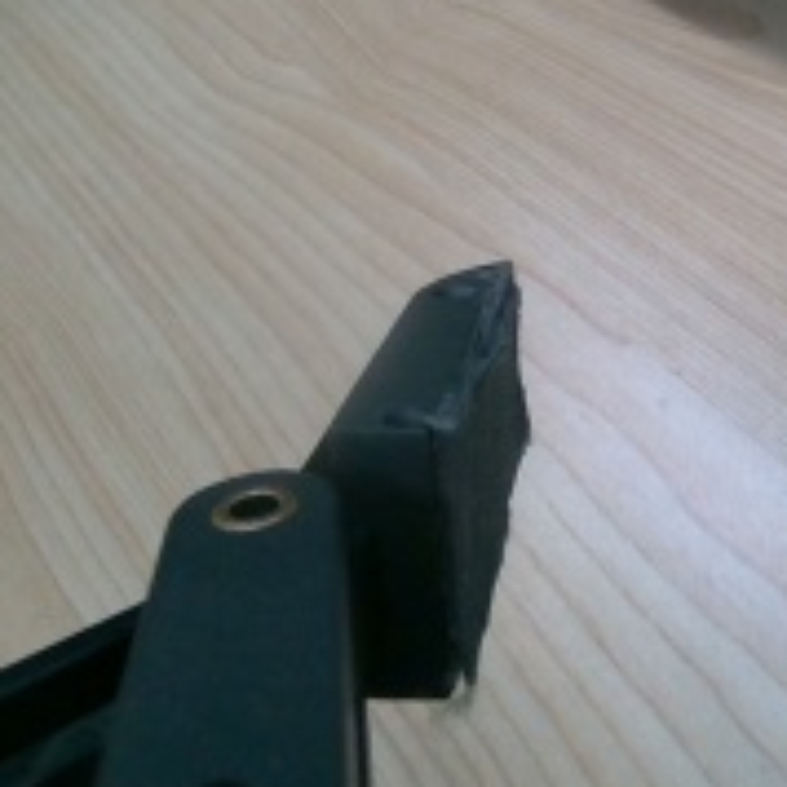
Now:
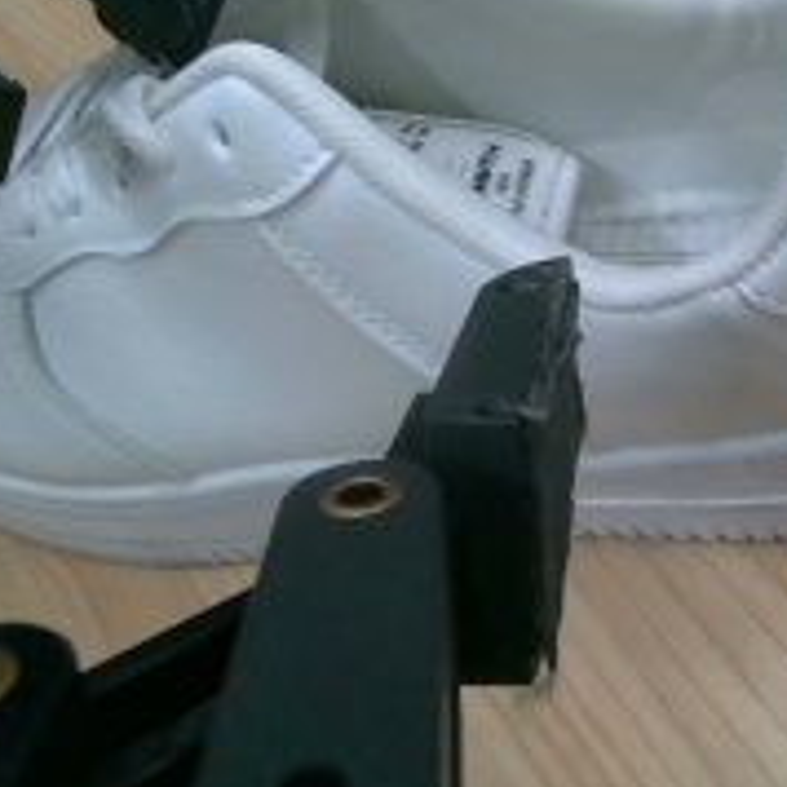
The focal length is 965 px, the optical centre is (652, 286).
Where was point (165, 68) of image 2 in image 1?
moved
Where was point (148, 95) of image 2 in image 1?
moved
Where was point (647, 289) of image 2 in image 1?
moved
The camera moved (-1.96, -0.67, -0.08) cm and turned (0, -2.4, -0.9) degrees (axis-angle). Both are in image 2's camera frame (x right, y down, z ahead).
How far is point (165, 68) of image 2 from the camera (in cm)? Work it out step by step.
Same point in image 1: it moved, so can't triangulate
Estimated depth ~ 16.5 cm
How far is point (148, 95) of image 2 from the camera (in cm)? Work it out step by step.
Same point in image 1: it moved, so can't triangulate
Estimated depth ~ 16.5 cm
